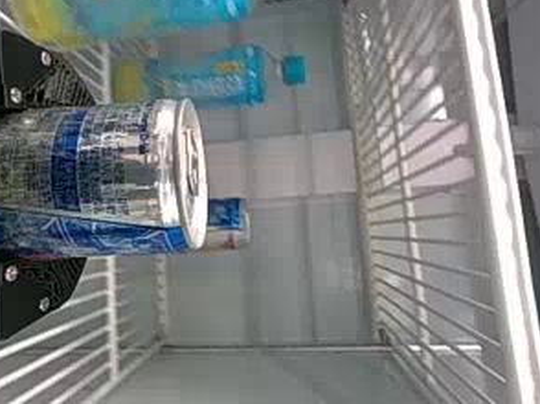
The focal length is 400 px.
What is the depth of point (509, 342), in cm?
17.8
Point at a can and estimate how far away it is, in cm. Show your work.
Pixel: (61, 182)
Opposite edges: (43, 111), (52, 258)
Apparent span = √((52 - 43)² + (258 - 111)²) = 147 px
Actual span ≈ 5.0 cm
Distance from the camera = focal length · actual span / apparent span = 400 · 5.0 / 147 = 13.6 cm
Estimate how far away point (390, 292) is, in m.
0.494
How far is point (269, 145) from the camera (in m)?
0.549
